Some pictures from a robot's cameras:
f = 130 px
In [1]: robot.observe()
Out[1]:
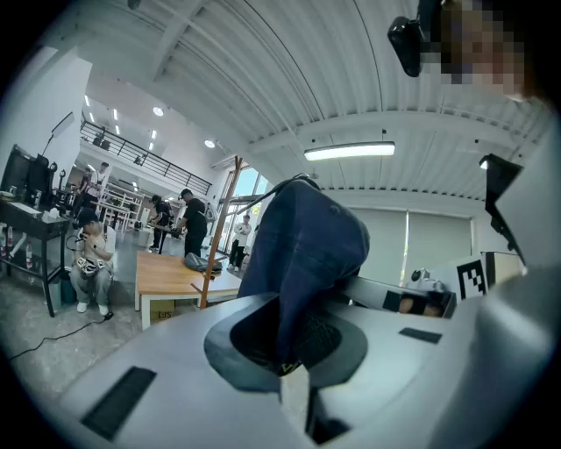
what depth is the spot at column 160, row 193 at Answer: 491 cm
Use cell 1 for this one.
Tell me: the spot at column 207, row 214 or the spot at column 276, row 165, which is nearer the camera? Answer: The spot at column 207, row 214
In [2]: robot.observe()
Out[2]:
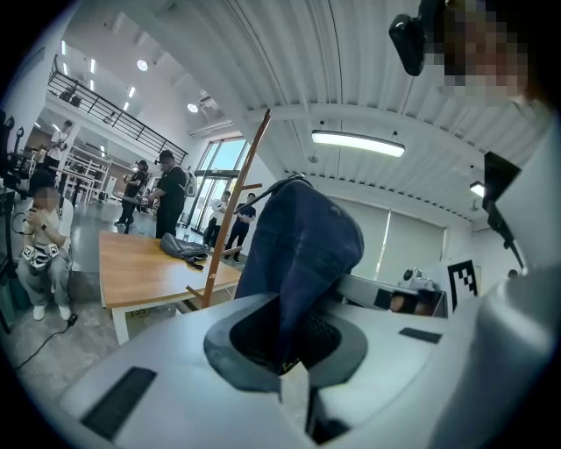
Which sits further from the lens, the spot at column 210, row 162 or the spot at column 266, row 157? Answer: The spot at column 210, row 162
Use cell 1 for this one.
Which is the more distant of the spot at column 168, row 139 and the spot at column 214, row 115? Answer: The spot at column 168, row 139
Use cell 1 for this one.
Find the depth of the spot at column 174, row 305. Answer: 118 cm
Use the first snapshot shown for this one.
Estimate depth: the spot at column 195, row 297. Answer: 81 cm
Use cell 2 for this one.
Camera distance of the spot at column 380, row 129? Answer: 126 cm
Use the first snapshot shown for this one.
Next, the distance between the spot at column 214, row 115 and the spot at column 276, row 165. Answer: 152 cm
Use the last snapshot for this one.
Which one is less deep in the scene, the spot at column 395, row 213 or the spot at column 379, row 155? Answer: The spot at column 379, row 155
